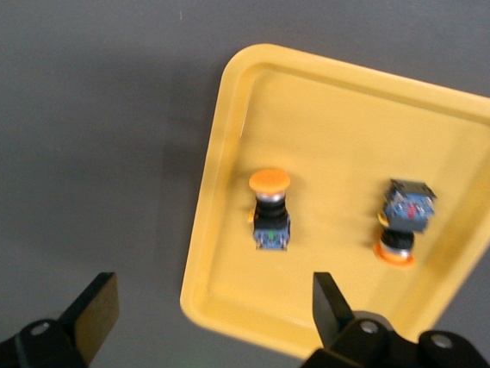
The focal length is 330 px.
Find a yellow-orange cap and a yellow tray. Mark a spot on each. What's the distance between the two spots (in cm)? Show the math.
Yellow-orange cap: pixel (269, 182), depth ≈ 31.3 cm
Yellow tray: pixel (345, 127), depth ≈ 30.5 cm
Difference in the image plane ≈ 8.6 cm
Depth difference = 31.3 - 30.5 = 0.8 cm
Straight-line distance = √(difference in the image plane² + depth difference²) = √(8.6² + 0.8²) = 8.6 cm
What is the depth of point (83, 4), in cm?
30.9
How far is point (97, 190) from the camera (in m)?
0.391
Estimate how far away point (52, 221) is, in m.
0.424
